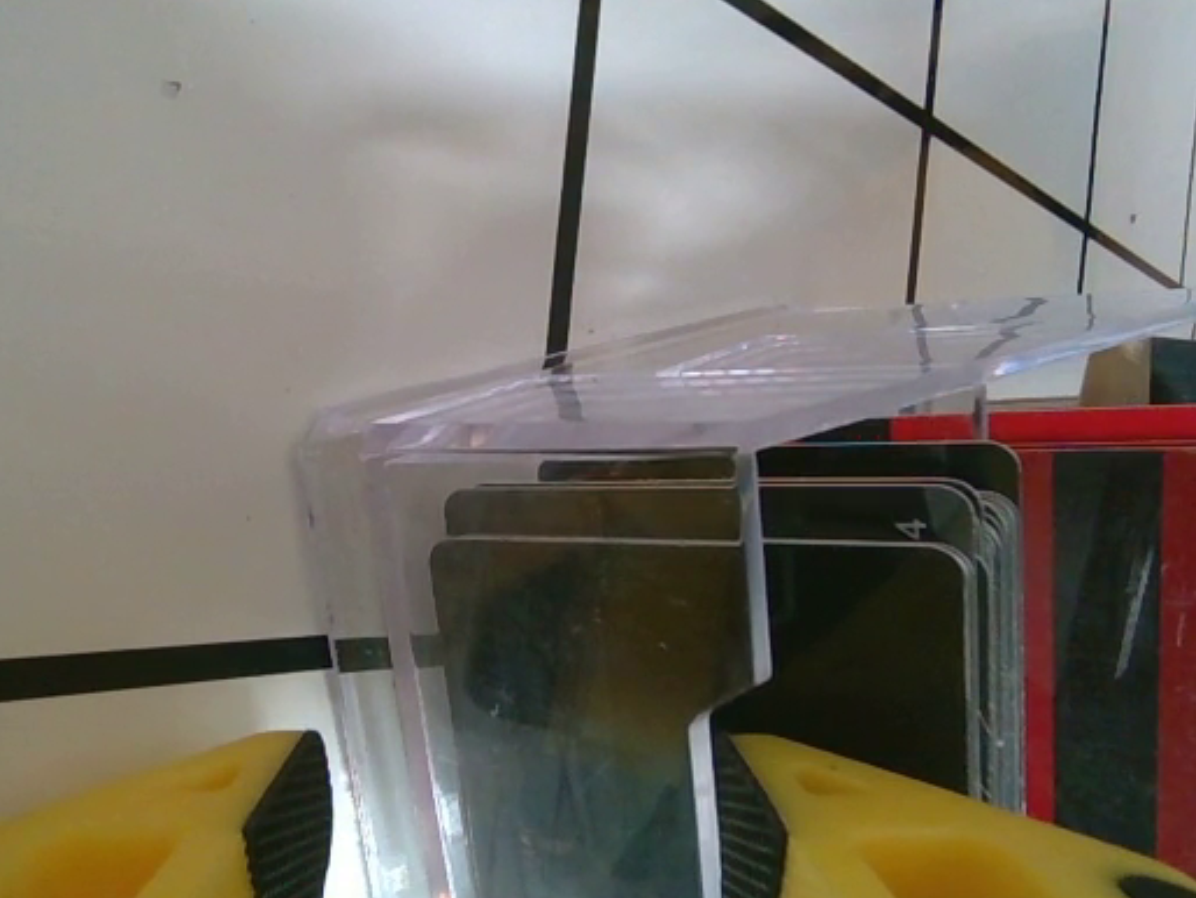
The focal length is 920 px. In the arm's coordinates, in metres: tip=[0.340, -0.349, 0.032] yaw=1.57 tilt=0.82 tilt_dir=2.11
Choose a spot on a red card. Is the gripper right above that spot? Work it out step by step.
Red card: pixel (1136, 622)
Going straight down, the gripper lands at: (516, 775)
Offset right in the image ~ 0.064 m
Offset up in the image ~ 0.011 m
Image right, in the arm's axes = (cos(yaw), sin(yaw)) = (cos(1.57), sin(1.57)) = (0.001, 1.000)
Image up, in the arm's axes = (-sin(yaw), cos(yaw)) = (-1.000, 0.001)
Move = offset right * image right + offset up * image up = 0.064 * (0.001, 1.000) + 0.011 * (-1.000, 0.001) = (-0.011, 0.064) m
New position = tip + move = (0.340, -0.349) + (-0.011, 0.064) = (0.329, -0.285) m
Distance to move = sqrt((-0.011)**2 + 0.064**2) = 0.065 m
Lined up (within 0.02 m)? 0.065 >= 0.02, so no
